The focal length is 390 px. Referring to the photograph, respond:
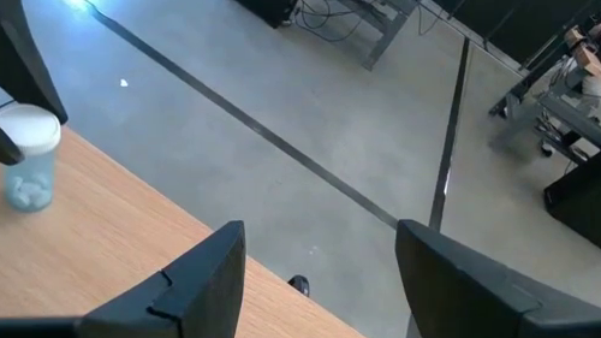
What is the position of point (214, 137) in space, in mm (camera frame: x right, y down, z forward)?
(-387, -140, 1746)

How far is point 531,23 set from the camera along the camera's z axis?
4089 millimetres

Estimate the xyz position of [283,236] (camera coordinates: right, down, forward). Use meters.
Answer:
(-0.071, 0.273, 1.580)

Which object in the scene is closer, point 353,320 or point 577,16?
point 353,320

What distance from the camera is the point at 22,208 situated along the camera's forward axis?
0.211 meters

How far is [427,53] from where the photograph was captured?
368.1cm

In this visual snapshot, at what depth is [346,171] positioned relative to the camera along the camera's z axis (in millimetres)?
2035

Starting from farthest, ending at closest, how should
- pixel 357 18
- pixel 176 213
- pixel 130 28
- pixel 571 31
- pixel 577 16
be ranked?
1. pixel 577 16
2. pixel 357 18
3. pixel 571 31
4. pixel 130 28
5. pixel 176 213

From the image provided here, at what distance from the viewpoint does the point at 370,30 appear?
11.059ft

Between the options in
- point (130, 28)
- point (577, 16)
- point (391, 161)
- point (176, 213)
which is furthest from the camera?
point (577, 16)

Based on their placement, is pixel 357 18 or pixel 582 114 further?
pixel 357 18

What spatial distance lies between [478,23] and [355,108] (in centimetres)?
270.0

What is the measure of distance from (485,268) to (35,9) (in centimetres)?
220.4

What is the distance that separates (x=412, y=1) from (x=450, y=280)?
2.922 m

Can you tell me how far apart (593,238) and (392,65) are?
1.894 metres

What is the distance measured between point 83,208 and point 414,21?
435.7 centimetres

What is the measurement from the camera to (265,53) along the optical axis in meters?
2.392

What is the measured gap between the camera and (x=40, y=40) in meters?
1.632

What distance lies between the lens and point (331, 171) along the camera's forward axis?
197.2 centimetres

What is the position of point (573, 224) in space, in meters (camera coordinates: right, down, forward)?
(1.899, 0.385, 2.733)

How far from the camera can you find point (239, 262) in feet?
0.313

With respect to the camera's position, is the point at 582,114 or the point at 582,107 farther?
the point at 582,107

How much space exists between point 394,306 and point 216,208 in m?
0.832
